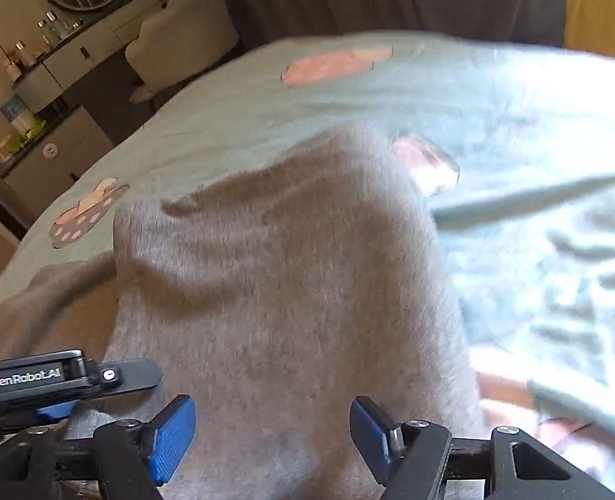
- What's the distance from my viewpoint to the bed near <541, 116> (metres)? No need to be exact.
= 0.29
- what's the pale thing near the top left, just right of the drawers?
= It looks like a pale upholstered chair.
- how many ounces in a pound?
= There are 16 ounces in a pound.
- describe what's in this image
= A gripper with blue-tipped jaws is in front of a grey-brown piece of fabric lying on a light blue-green patterned bedspread, with a chair and a dressing table in the background.
